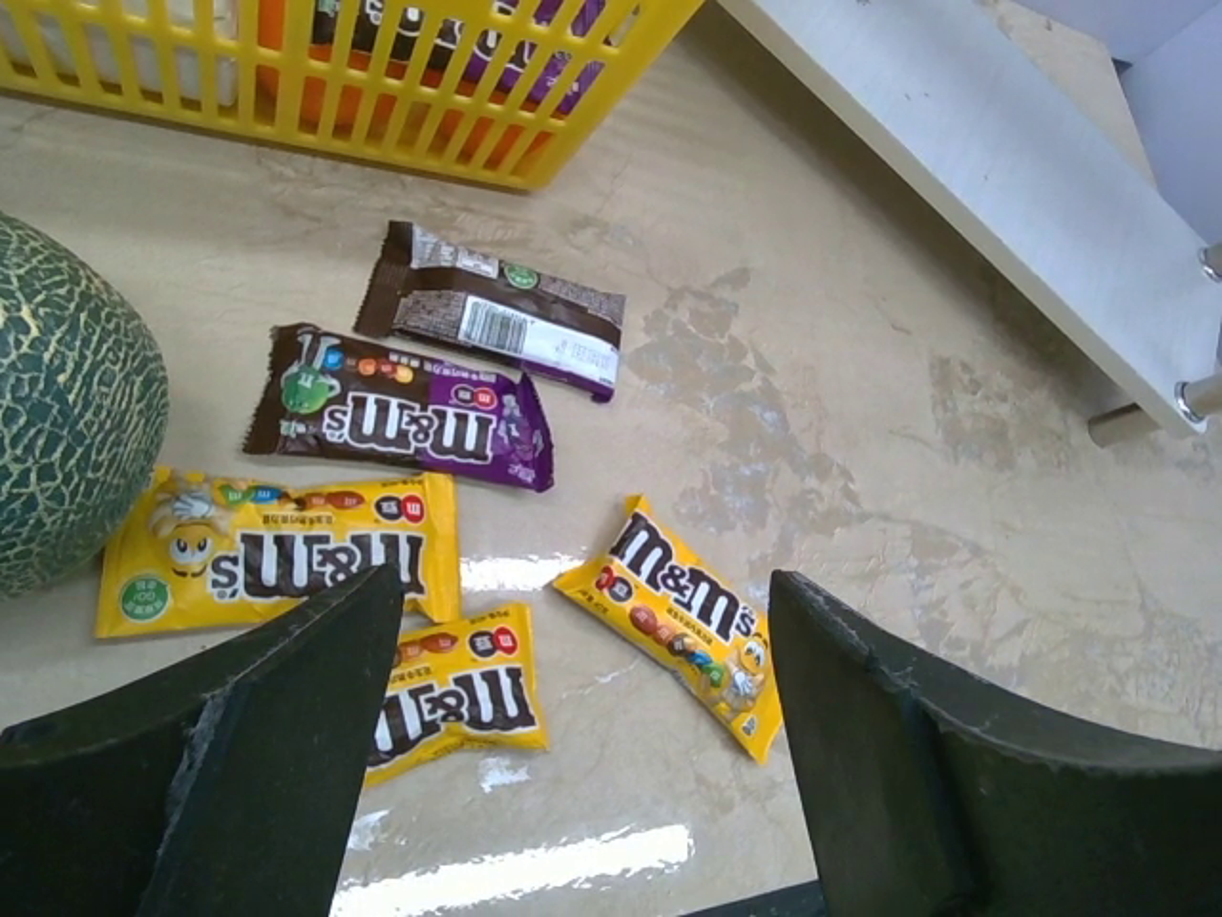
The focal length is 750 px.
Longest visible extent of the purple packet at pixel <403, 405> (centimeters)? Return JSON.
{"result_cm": 12.1}

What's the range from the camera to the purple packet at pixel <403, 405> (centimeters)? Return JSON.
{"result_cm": 32.1}

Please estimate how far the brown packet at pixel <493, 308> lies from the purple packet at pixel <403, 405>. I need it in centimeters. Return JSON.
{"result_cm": 6.7}

